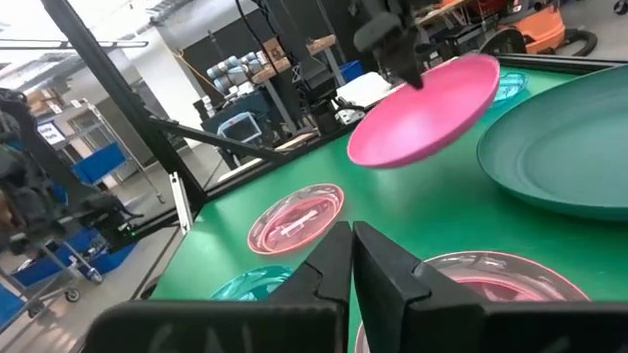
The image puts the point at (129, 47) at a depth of 435.9 centimeters.
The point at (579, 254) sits 23.7 centimeters from the camera.
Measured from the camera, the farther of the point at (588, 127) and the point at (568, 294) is the point at (588, 127).
